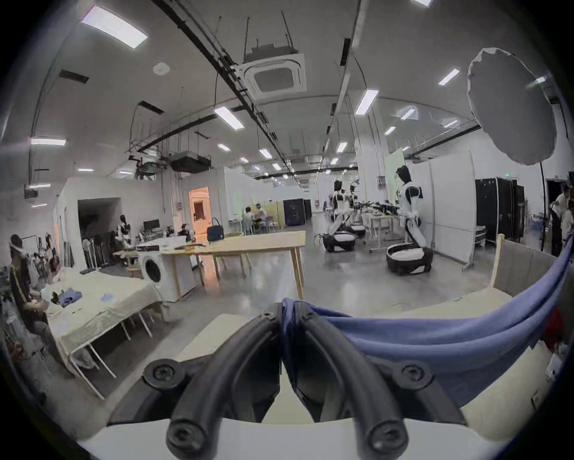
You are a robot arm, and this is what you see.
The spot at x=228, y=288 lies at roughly two hundred thirty-seven centimetres from the camera.
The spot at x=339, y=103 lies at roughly four hundred five centimetres from the camera.
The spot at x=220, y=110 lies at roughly two hundred ninety-three centimetres from the camera.
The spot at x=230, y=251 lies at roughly one hundred fifty-eight centimetres from the camera.
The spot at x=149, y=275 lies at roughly one hundred eighty-nine centimetres from the camera.
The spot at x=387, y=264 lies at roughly two hundred twenty-nine centimetres from the camera.
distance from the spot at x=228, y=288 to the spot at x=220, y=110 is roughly three hundred fifty-eight centimetres
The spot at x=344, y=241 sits three hundred forty-three centimetres from the camera.
